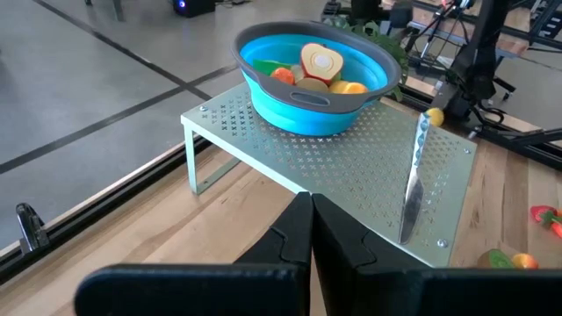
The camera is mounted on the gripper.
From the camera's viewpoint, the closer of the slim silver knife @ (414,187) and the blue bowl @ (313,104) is the blue bowl.
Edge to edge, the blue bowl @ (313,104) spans 15.0 centimeters.
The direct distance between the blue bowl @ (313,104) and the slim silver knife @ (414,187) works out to 14.8 centimeters.
